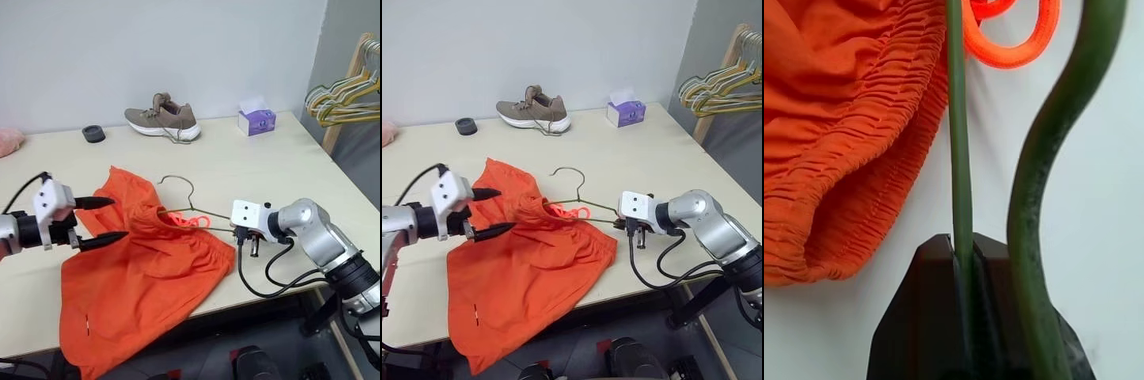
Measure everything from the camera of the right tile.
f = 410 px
spatial distance the spot at pixel (x=941, y=294) to the spot at pixel (x=911, y=66) (centimeters) ... 7.8
spatial distance the spot at pixel (x=1111, y=319) to the spot at pixel (x=824, y=85) (centimeters) ... 15.8
spatial distance the spot at pixel (x=910, y=63) to the spot at pixel (x=780, y=110) (centimeters) ... 4.1
range to the spot at pixel (x=911, y=66) (centimeters) ... 12.3
camera depth of the spot at pixel (x=780, y=110) (centimeters) ... 11.3
nearest pick (the spot at pixel (x=824, y=85), the spot at pixel (x=941, y=294)) ... spot at pixel (x=941, y=294)
